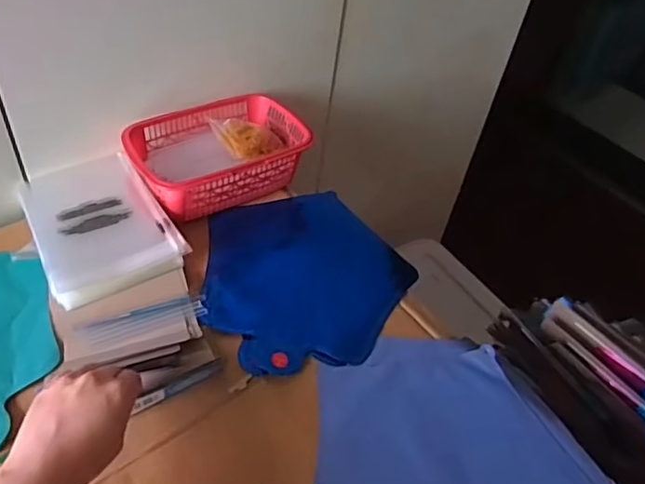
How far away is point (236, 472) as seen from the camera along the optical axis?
1.579 ft

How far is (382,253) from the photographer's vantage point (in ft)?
2.22

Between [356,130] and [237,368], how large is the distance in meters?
1.34

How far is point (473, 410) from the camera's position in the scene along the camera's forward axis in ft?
1.80

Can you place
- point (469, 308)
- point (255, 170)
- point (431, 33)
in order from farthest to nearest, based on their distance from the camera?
point (431, 33) → point (469, 308) → point (255, 170)

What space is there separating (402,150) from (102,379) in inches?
57.41

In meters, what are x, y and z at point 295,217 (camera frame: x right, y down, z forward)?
(-0.036, -0.034, 0.706)

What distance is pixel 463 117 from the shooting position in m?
1.64

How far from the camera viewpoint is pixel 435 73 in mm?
1622

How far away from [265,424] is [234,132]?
0.36m

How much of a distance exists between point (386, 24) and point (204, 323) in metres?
1.32

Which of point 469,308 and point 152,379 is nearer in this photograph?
point 152,379

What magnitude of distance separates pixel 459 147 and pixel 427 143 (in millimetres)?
99

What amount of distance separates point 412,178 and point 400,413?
4.257ft

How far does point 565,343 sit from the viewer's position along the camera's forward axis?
0.70 meters

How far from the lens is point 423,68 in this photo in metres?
1.63

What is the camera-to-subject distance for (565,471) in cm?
52.4

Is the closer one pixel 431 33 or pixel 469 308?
pixel 469 308

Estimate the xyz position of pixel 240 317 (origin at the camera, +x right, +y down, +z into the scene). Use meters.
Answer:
(-0.086, 0.075, 0.579)

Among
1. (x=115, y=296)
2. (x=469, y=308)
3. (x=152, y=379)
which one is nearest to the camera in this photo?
(x=152, y=379)

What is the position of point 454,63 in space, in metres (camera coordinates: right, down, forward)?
(0.373, -0.514, 1.570)

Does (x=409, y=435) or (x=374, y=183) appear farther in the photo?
(x=374, y=183)

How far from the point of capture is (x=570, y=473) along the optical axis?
0.52 metres
